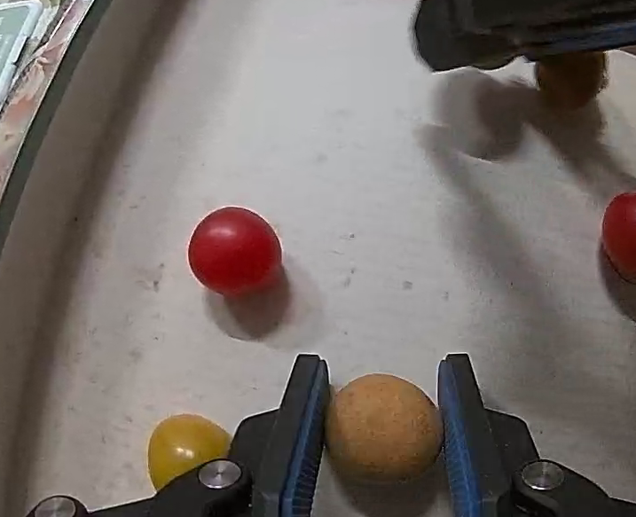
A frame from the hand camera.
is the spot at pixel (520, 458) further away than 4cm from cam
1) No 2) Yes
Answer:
2
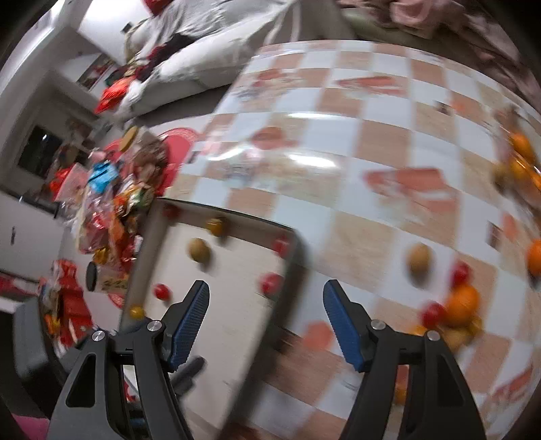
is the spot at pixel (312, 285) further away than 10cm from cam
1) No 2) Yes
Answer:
2
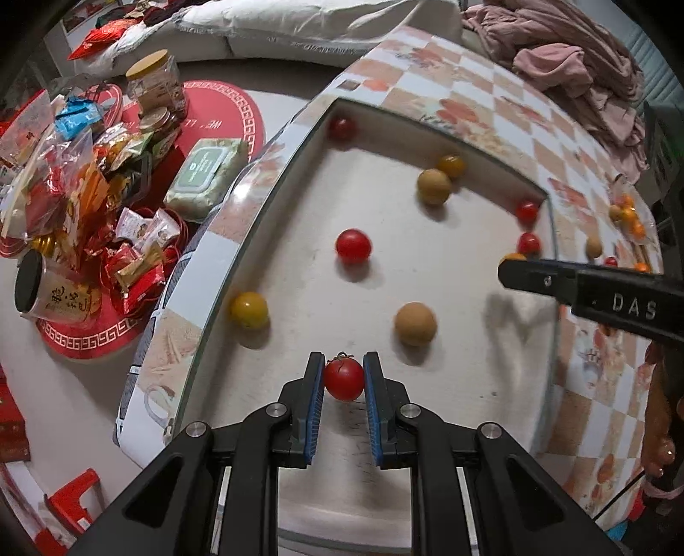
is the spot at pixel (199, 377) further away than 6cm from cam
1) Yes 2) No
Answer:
1
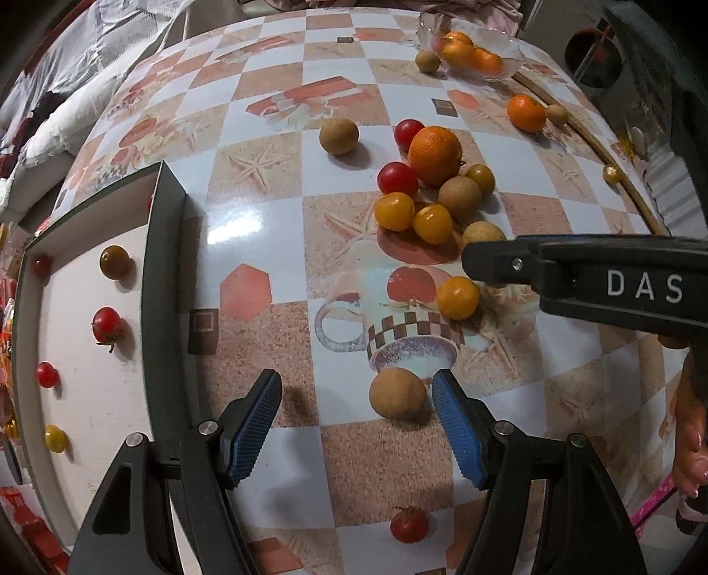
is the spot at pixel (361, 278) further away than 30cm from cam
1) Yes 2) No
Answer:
2
